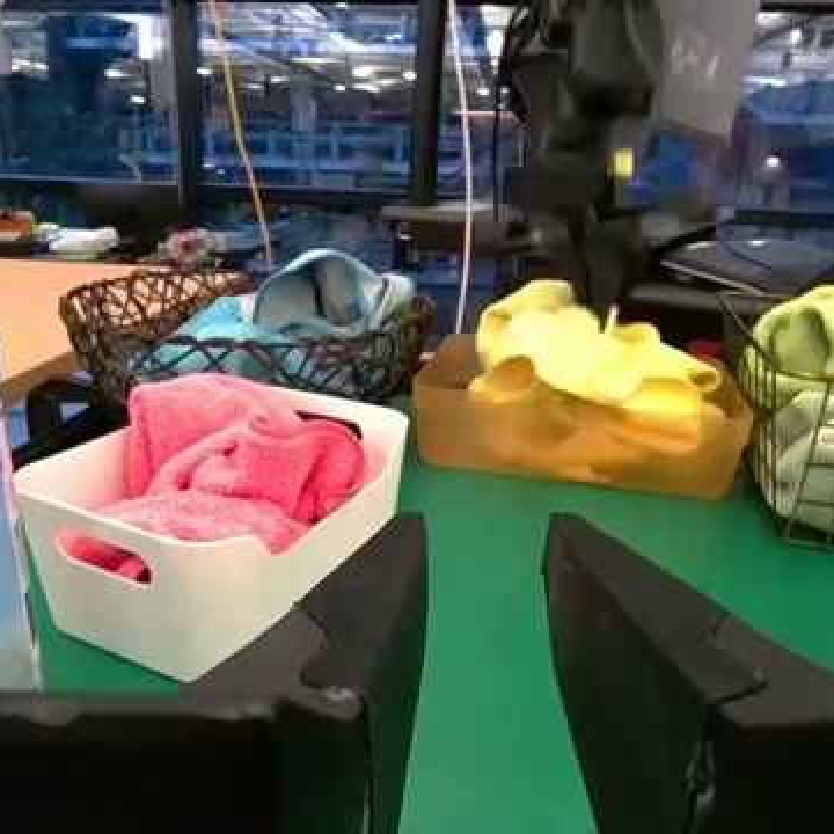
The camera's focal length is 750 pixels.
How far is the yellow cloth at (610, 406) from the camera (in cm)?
54.7
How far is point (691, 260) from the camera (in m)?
1.088
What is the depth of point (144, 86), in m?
3.221
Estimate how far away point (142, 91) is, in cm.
322.8
